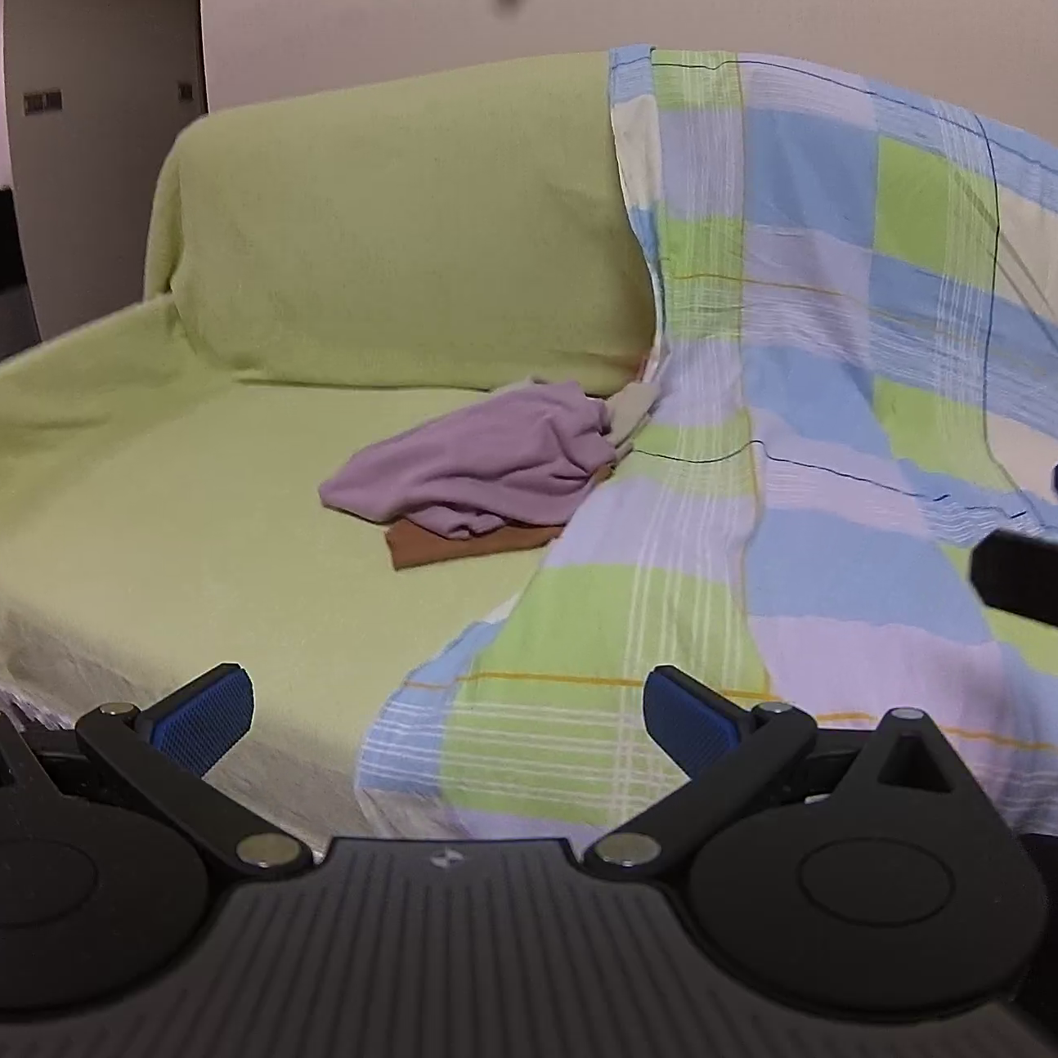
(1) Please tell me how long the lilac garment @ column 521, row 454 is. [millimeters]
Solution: 262
